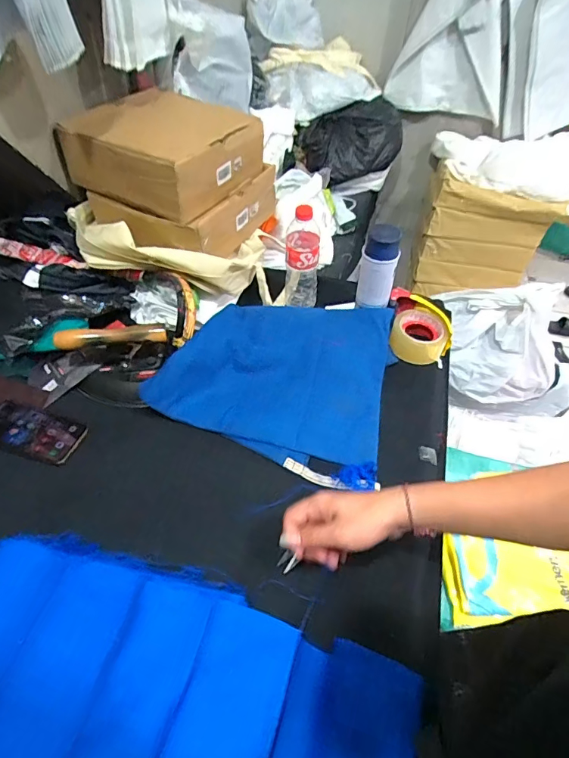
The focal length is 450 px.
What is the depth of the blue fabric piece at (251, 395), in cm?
79.5
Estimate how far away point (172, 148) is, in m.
0.771
